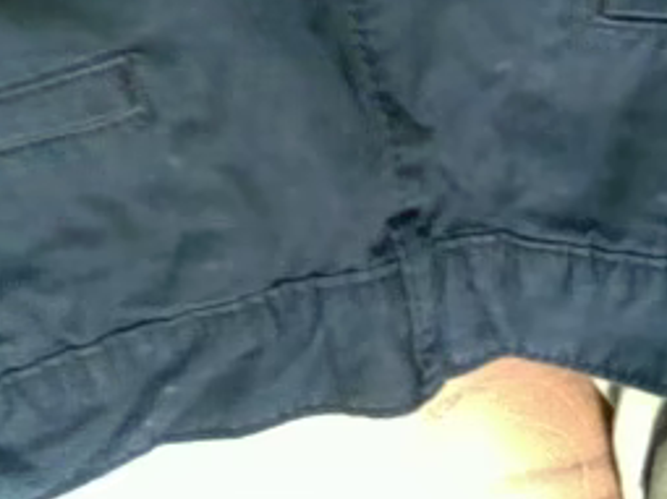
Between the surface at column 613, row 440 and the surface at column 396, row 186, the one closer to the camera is the surface at column 396, row 186.
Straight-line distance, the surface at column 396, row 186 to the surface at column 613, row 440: 109 mm.
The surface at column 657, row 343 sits 218 mm from the camera.
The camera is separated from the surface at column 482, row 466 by 250 mm.
